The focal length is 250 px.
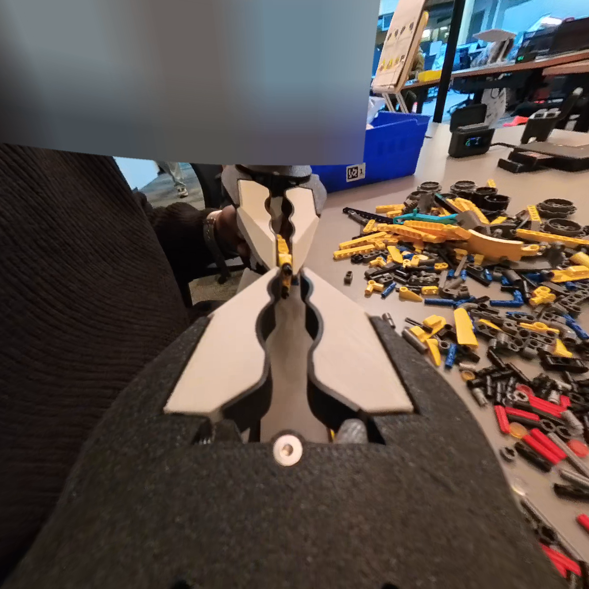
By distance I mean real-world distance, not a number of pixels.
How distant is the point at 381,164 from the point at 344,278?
351 mm

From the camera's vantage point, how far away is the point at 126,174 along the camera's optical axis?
3635mm

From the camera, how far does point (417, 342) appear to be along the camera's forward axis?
202mm

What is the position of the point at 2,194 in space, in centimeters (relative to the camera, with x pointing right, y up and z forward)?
(-15.2, 5.2, 12.9)

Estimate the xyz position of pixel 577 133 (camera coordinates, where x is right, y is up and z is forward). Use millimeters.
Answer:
(663, 376, 579)

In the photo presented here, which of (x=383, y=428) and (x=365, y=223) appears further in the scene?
(x=365, y=223)

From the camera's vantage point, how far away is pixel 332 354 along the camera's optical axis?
0.262ft

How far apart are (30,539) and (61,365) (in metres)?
0.09

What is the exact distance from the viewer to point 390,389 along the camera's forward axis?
69 mm

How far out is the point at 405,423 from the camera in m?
0.06

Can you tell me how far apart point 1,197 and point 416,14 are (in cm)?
144.8

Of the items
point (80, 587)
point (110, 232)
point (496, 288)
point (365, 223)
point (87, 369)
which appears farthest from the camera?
point (365, 223)

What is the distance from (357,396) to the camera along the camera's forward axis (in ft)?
0.22

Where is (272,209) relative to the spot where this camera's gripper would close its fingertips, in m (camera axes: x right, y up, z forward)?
(-0.021, 0.068, 0.086)

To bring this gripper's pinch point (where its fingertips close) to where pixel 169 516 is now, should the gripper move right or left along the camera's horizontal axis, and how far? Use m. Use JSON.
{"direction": "left", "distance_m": 0.022}

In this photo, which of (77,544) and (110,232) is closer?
(77,544)

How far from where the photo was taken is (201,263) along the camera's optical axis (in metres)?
0.36

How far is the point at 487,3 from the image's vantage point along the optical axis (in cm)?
448.1

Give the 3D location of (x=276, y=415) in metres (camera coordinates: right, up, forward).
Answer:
(-0.013, -0.088, 0.181)

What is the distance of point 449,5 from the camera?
4.36 m

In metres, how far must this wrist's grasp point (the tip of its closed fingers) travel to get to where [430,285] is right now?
0.18

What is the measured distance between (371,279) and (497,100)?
146.07 inches

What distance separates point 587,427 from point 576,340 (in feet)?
0.24

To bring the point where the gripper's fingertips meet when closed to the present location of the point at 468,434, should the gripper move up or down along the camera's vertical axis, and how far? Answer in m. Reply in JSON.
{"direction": "down", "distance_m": 0.048}

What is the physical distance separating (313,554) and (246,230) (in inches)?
6.62

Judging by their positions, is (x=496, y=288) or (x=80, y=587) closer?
(x=80, y=587)

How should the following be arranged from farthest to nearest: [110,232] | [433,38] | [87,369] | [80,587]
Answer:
1. [433,38]
2. [110,232]
3. [87,369]
4. [80,587]
